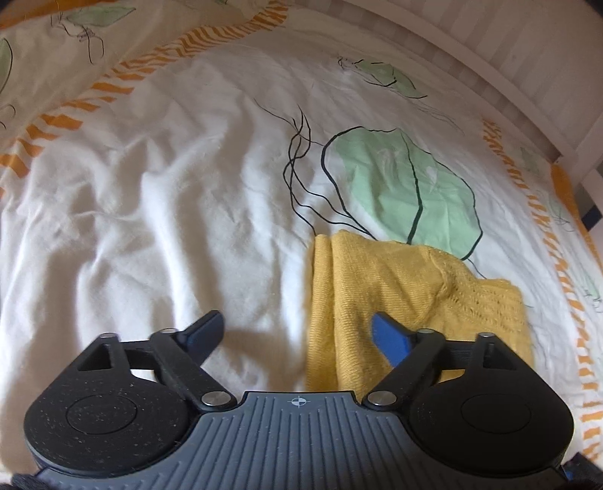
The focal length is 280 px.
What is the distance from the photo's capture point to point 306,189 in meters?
0.255

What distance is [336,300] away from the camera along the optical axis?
161 millimetres

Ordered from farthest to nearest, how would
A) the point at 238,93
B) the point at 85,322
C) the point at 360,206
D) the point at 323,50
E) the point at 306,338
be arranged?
1. the point at 323,50
2. the point at 238,93
3. the point at 360,206
4. the point at 306,338
5. the point at 85,322

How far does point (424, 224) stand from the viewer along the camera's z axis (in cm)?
28.8

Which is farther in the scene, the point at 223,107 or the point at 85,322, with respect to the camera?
the point at 223,107

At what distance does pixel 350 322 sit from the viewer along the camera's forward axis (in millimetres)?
149

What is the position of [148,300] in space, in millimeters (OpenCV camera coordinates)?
(-86, 28, 143)

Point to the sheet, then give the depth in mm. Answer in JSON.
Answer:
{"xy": [150, 210], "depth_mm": 178}

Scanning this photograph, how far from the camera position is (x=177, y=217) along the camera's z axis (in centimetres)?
17.8

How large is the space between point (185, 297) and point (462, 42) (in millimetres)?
1149

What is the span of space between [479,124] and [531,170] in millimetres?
253

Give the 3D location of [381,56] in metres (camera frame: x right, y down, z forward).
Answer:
(0.268, -0.631, 0.718)

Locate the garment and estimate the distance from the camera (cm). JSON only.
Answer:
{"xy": [396, 290], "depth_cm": 17.4}

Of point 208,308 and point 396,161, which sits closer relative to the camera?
point 208,308

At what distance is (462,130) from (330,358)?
0.688 metres

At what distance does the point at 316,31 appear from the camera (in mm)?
684

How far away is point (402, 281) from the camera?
0.185 metres

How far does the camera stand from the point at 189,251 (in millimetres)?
169

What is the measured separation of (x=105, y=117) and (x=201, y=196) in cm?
16.4
